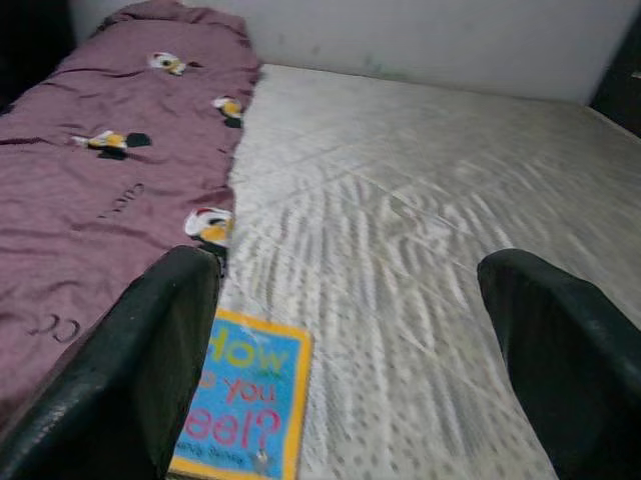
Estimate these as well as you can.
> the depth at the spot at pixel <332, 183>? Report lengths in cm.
79.1
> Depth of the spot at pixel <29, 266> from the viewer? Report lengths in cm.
48.8
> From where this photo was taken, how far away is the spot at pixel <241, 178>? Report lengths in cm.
76.0
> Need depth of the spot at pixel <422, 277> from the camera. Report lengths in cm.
60.2
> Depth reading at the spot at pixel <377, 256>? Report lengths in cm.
62.9
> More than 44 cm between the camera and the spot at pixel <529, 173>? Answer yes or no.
Yes.
